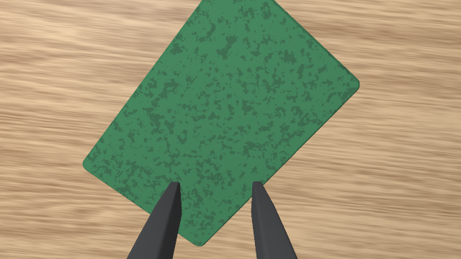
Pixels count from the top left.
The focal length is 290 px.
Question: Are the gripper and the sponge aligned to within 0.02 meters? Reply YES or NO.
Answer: NO

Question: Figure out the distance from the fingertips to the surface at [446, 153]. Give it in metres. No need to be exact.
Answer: 0.13 meters

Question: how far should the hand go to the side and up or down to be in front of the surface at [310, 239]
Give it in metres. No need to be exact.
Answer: Right by 0.05 meters, down by 0.05 meters

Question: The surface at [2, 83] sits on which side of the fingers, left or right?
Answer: Left

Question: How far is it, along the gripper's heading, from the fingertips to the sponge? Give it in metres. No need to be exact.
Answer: 0.01 meters

